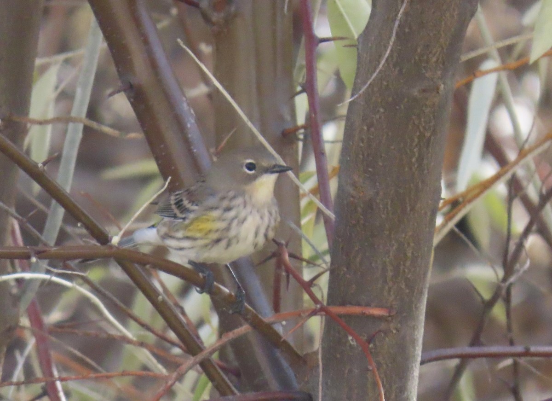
- the pale green leaf seen at (475, 124) longest dimension: 95mm
- lens-to-small bird distance: 850mm
- the small bird width estimate: 64mm
- the pale green leaf seen at (475, 124) camera range: 803mm
